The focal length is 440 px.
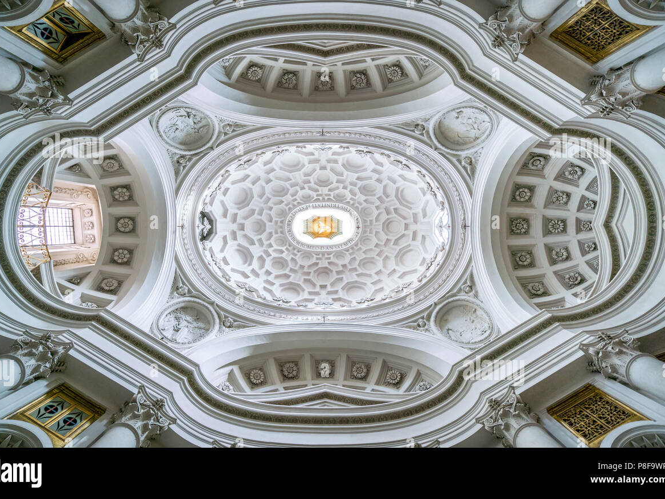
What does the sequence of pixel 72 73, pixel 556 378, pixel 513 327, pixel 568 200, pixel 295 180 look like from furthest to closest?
pixel 295 180, pixel 568 200, pixel 513 327, pixel 556 378, pixel 72 73

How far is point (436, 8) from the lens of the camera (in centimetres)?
1118

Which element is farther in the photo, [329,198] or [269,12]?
[329,198]

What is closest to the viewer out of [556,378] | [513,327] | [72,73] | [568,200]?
[72,73]

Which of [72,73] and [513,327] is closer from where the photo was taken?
[72,73]

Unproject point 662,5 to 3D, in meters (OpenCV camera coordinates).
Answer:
(6.93, -5.13, 9.29)

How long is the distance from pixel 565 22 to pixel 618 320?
8343mm

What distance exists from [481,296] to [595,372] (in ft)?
23.0

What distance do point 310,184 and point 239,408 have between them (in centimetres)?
1444

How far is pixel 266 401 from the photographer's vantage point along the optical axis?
1788cm

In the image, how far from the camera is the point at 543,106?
471 inches

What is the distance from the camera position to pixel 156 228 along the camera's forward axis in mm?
18927

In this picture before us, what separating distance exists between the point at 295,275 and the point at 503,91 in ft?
55.6

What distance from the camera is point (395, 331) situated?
20.1 metres

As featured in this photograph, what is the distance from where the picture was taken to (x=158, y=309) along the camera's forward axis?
1852 centimetres

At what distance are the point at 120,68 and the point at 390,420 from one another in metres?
13.6

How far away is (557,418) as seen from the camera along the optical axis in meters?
12.7

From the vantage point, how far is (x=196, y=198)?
20152mm

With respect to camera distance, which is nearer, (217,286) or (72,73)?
(72,73)

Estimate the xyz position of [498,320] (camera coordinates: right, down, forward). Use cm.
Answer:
(694, 299, 1838)

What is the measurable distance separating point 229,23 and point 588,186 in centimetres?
1549

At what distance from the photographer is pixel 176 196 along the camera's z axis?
19112 millimetres

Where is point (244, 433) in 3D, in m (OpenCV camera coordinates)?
(-3.00, 6.27, 14.82)
